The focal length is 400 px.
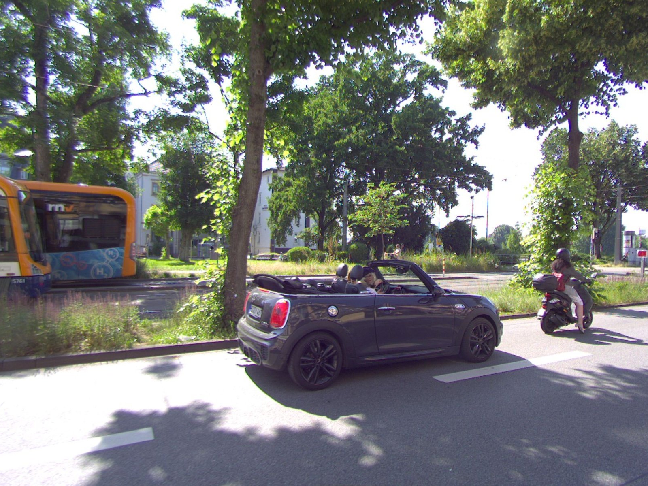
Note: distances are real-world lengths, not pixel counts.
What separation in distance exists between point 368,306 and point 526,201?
33.6 ft

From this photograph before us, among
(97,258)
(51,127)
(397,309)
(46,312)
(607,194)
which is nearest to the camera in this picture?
(397,309)

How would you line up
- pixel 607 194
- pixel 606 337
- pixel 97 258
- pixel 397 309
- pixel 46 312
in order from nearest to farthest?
pixel 397 309 < pixel 46 312 < pixel 606 337 < pixel 97 258 < pixel 607 194

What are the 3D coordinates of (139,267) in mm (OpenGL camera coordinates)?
(-6236, -803, -13999)

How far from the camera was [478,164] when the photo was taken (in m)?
37.9

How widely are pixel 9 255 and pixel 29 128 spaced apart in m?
14.4

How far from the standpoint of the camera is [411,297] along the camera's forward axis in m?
4.93

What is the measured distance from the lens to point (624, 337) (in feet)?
21.9

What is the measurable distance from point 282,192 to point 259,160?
31.2m

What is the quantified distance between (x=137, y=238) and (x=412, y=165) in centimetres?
3018

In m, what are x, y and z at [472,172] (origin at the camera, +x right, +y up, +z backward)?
(16.18, 7.33, -42.40)

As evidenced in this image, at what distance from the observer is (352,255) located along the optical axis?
29.9 meters

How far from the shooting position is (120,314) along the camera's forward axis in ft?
21.2

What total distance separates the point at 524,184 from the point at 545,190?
26.0 inches

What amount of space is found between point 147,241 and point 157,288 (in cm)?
206

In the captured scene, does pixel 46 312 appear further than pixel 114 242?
No

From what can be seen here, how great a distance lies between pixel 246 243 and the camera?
7.33 m

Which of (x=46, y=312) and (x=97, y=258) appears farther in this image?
(x=97, y=258)

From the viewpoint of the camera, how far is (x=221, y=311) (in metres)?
7.07

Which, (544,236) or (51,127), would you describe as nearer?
(544,236)

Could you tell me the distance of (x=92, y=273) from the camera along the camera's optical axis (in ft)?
45.0

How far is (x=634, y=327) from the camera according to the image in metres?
7.58

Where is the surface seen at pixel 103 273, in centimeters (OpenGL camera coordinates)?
(-734, -99, -1382)
